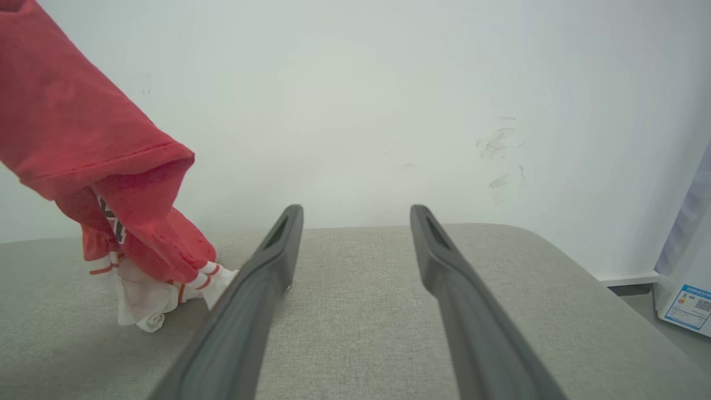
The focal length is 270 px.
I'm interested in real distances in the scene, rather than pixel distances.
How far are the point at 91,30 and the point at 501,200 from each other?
3.080 feet

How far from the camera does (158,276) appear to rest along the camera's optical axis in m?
0.253

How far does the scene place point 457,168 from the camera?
2.013 ft

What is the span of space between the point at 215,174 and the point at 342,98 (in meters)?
0.331

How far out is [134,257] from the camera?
0.764 ft

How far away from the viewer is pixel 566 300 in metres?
0.309

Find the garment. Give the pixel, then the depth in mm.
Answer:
[83, 139], 160 mm

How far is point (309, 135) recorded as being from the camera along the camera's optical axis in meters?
0.580

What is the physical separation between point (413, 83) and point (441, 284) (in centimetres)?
54.0

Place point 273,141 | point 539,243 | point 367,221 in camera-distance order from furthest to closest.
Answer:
point 367,221 → point 273,141 → point 539,243

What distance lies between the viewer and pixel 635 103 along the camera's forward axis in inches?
22.22

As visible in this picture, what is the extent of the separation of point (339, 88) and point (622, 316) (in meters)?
0.551

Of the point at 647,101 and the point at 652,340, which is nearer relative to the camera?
the point at 652,340

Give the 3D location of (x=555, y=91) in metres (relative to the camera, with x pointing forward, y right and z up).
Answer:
(0.555, 0.420, 0.220)

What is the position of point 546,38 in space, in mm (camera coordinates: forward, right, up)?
(517, 377, 312)

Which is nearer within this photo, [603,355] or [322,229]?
[603,355]

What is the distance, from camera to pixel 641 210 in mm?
664

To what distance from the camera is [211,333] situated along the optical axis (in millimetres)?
61
